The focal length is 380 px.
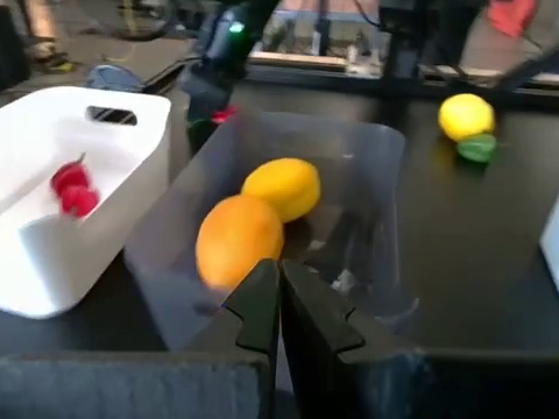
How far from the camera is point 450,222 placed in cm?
34.3

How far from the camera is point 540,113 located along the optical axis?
561mm

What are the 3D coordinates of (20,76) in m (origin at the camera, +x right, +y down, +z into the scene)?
(-2.138, -1.103, 2.925)

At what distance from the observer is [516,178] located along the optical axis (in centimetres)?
41.1

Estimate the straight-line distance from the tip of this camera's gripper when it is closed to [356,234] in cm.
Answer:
21.9

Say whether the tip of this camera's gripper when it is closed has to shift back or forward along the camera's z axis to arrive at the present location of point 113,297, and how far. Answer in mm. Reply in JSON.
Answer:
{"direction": "forward", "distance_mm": 140}

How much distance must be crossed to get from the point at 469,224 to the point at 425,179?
0.240 feet

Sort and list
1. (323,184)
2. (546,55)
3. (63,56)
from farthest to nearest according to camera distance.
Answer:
(63,56) → (546,55) → (323,184)

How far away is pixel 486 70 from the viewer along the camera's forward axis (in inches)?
25.22

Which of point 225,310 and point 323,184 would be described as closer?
point 225,310

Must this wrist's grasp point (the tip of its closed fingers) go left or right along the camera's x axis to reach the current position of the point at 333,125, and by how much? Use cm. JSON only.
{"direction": "right", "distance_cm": 4.2}

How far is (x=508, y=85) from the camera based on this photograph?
0.580 m

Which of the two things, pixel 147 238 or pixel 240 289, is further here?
pixel 147 238

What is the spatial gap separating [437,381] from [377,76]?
2.070ft

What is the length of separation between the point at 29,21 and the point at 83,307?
4.488m

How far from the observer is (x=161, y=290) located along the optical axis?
0.551 feet

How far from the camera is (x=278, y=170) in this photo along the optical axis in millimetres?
296

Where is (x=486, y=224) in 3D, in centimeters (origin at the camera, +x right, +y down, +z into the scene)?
(18.0, 1.3, 34.4)

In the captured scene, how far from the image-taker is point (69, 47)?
3.618 metres

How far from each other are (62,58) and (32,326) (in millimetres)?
4013

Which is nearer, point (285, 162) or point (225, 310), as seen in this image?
point (225, 310)

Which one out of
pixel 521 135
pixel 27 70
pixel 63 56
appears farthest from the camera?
pixel 63 56

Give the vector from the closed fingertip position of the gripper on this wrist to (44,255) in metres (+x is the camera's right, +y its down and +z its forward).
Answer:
(-0.134, 0.006, 0.093)

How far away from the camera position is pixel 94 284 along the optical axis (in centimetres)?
25.7

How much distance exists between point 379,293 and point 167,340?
0.145 meters

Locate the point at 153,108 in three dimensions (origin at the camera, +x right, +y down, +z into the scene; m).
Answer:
(-0.113, -0.089, 0.327)

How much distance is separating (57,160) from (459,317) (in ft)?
1.242
